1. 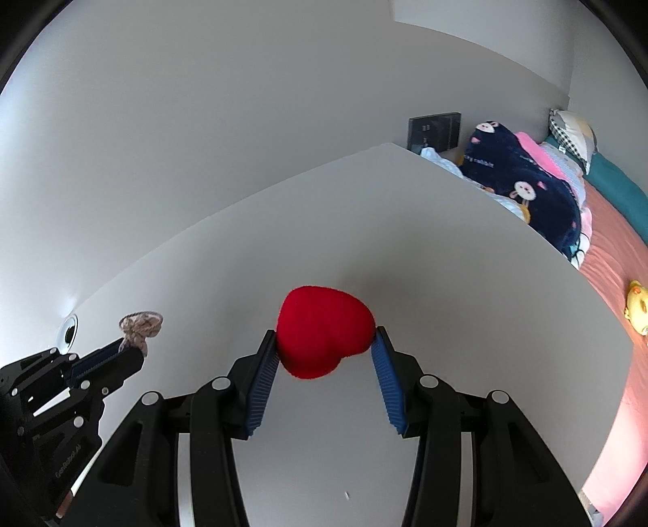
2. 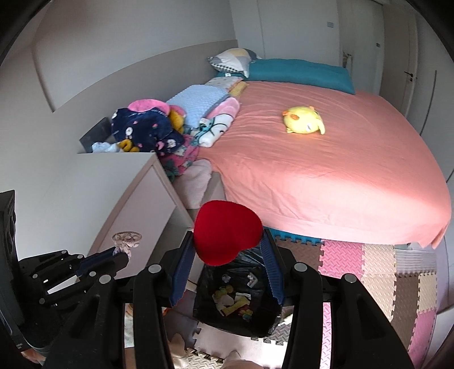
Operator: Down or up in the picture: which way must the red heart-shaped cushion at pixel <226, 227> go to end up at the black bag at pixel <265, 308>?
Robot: Down.
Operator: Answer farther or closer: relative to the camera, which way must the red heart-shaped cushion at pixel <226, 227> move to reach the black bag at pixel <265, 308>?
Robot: Farther.
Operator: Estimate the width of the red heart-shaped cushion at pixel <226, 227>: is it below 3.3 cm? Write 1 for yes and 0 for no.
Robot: 0
